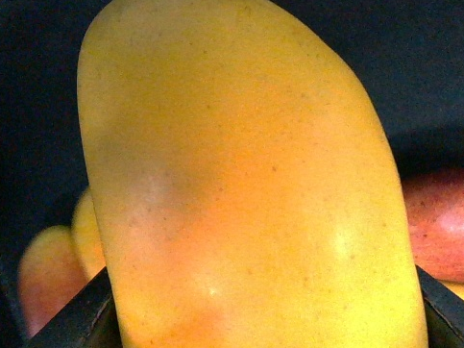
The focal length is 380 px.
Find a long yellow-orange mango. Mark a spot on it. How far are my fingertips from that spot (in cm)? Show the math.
Where the fingertips would meet: pixel (262, 258), depth: about 10.0 cm
Long yellow-orange mango: pixel (241, 197), depth: about 6.2 cm
Forward = object depth - fingertip depth = 6.2 - 10.0 = -3.8 cm
Right of the fingertips: about -0.6 cm
Down from the fingertips: about -1.8 cm
Straight-line distance = sqrt(forward^2 + right^2 + down^2) = sqrt((-3.8)^2 + (-0.6)^2 + (-1.8)^2) = 4.2 cm
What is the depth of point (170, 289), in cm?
6.3
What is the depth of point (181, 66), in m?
0.065
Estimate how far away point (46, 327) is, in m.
0.068
